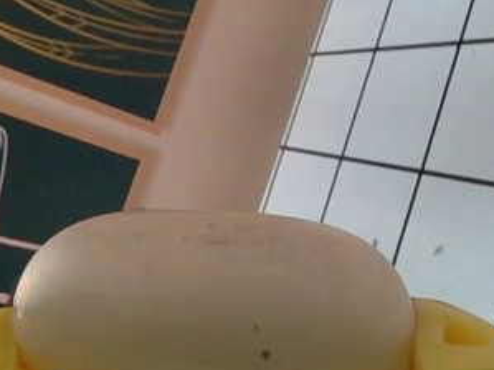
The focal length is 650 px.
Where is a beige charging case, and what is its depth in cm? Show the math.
Location: (207, 352)
Edge pixels: (20, 351), (410, 351)
Span in the image = 410 - 20 = 390 px
Physical span ≈ 4.7 cm
Depth = focal length · physical span / span in the image = 650 · 4.7 / 390 = 7.8 cm
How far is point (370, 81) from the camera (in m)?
0.566
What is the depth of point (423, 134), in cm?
48.4
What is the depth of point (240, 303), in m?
0.076
